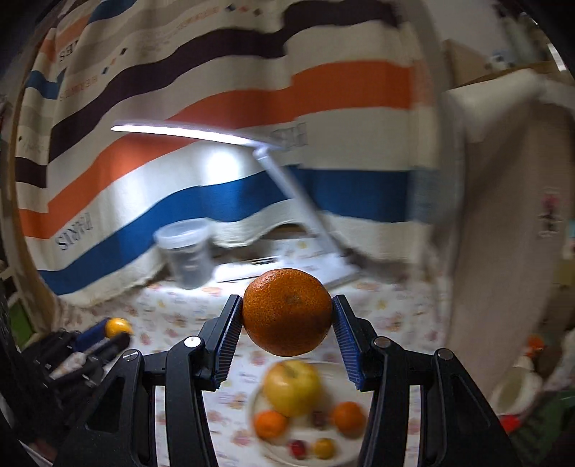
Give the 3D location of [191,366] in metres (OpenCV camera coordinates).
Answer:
(-0.034, 0.044, 0.063)

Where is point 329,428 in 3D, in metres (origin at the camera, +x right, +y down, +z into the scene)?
(0.060, 0.265, 0.226)

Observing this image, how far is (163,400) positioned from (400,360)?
39.7 centimetres

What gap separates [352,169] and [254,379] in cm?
36.8

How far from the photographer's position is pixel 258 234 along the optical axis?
38.9 centimetres

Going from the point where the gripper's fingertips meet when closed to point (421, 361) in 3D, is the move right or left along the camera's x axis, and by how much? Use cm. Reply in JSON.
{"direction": "right", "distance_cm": 5.1}

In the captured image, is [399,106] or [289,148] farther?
[289,148]

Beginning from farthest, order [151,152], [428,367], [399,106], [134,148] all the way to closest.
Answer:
1. [151,152]
2. [134,148]
3. [399,106]
4. [428,367]

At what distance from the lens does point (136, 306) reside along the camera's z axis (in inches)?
14.69

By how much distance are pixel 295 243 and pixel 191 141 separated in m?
0.275

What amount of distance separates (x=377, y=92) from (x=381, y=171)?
0.098 meters

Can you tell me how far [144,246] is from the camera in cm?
34.0

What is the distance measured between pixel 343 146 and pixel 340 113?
4.2 centimetres

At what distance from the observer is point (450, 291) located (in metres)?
0.303

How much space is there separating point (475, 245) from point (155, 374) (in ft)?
1.260

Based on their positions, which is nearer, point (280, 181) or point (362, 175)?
point (362, 175)

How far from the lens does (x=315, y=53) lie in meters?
0.206

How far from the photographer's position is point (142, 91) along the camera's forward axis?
255mm

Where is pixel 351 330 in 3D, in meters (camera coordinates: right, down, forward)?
(0.027, 0.038, 0.087)

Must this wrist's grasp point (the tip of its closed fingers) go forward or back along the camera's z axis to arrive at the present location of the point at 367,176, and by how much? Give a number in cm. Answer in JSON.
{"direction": "forward", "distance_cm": 11.6}

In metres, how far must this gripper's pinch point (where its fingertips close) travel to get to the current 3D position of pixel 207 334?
0.058

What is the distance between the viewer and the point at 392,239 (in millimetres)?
264

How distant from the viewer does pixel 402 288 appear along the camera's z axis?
33.5cm

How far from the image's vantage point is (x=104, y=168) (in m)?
0.264

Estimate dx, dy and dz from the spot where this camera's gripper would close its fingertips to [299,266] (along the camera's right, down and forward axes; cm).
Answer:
(2.0, 0.5, 25.2)

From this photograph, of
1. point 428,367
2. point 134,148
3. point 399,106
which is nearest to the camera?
point 428,367

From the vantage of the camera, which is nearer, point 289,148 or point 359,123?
point 359,123
